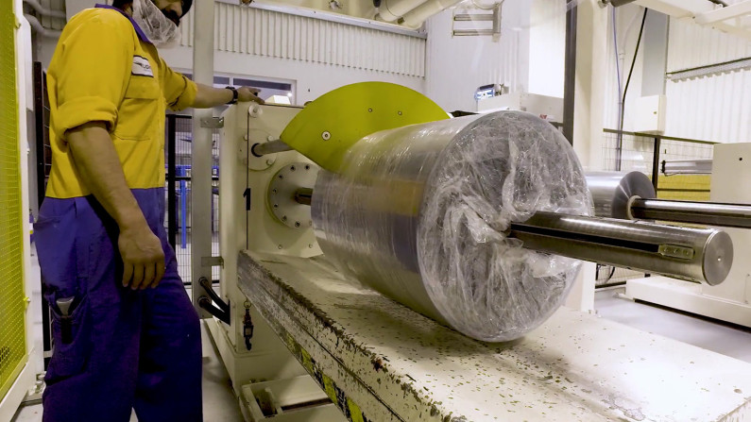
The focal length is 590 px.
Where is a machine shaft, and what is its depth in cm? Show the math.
Location: (627, 242)
Endpoints: (295, 196), (729, 253)
Apparent size = √((729 − 295)² + (253 − 196)²) = 438 px
Actual size ≈ 82.7 cm
Distance from the camera = focal length × actual size / apparent size = 590 × 82.7 / 438 = 111.4 cm
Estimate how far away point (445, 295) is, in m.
1.26
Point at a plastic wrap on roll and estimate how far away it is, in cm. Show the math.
Location: (455, 219)
Endpoints: (312, 206), (589, 213)
Apparent size = √((589 − 312)² + (213 − 206)²) = 277 px
Actual size ≈ 62.6 cm
Distance from the camera = focal length × actual size / apparent size = 590 × 62.6 / 277 = 133.3 cm
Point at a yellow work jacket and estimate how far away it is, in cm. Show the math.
Location: (110, 96)
Endpoints: (105, 6), (131, 187)
Apparent size = √((131 − 105)² + (187 − 6)²) = 183 px
Actual size ≈ 54.6 cm
Distance from the camera = focal length × actual size / apparent size = 590 × 54.6 / 183 = 176.0 cm
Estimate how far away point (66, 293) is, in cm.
168.9
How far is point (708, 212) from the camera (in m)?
1.42
